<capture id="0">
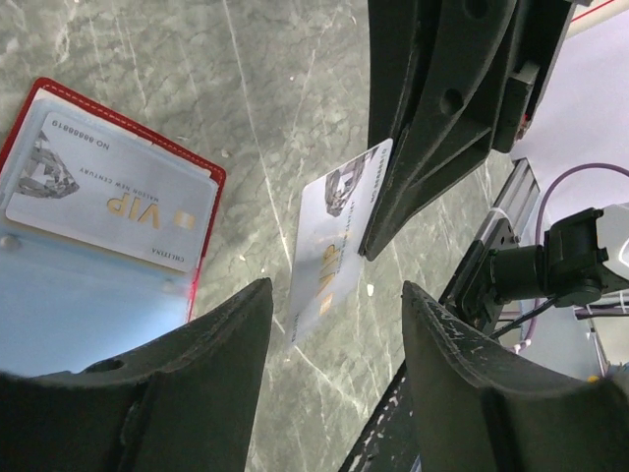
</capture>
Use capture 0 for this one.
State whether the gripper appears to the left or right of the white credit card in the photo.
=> right
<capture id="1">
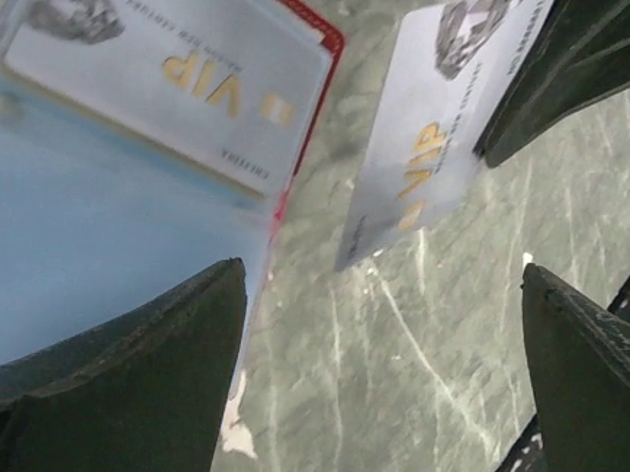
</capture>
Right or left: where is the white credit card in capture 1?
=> right
